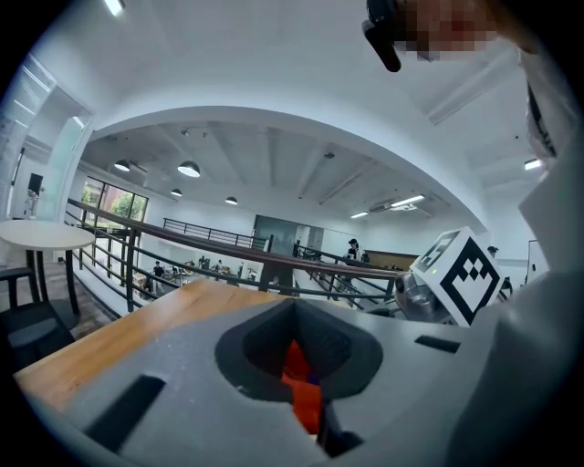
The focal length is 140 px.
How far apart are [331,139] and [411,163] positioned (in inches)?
36.98

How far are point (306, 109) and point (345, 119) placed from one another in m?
0.386

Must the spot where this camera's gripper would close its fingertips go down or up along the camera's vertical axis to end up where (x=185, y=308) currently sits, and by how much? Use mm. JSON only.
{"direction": "down", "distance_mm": 261}

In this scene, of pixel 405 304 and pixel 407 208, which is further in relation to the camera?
pixel 407 208

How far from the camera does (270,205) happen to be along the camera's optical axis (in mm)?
5720

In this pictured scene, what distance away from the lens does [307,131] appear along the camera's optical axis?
114.9 centimetres

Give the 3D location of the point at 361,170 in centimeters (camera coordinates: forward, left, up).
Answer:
(351.0, -198.0, 176.8)

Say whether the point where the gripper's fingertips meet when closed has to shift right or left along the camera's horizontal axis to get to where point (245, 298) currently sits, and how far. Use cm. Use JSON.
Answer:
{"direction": "left", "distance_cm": 26.7}

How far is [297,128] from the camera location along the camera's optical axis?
1.124m

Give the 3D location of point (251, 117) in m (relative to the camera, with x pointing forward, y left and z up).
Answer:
(1.045, 0.381, 1.075)

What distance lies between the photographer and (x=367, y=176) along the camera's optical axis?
3731 millimetres

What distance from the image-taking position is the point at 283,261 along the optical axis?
978 millimetres

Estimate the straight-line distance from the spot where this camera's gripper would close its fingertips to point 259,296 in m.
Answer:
0.764

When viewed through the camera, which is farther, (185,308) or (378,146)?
(378,146)

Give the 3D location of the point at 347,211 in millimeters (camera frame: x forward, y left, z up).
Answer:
(6075, -2525, 962)

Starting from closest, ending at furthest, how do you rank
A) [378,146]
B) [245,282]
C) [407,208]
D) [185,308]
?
[185,308] → [245,282] → [378,146] → [407,208]

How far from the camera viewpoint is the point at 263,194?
5.685m

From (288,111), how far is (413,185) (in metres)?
4.400

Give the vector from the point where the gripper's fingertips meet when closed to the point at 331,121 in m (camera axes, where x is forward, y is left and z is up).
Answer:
(0.922, -0.348, 1.053)

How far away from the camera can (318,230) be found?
586.8 cm

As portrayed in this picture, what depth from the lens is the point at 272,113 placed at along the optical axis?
3.250 feet

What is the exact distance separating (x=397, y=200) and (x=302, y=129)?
5.054m

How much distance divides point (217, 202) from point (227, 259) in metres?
2.911

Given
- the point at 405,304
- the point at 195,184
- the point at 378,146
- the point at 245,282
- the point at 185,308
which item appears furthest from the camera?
the point at 195,184

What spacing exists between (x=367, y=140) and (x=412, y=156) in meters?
0.668

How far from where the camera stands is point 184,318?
1.254 ft
